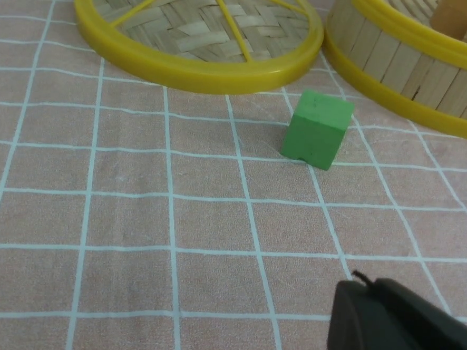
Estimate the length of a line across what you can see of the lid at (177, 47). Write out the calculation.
True size ≈ 19.2 cm
Endpoints: (90, 47), (320, 47)
Size in pixels = 320 - 90 = 230 px
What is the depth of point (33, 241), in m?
0.249
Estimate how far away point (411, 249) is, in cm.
28.2
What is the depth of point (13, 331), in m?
0.213
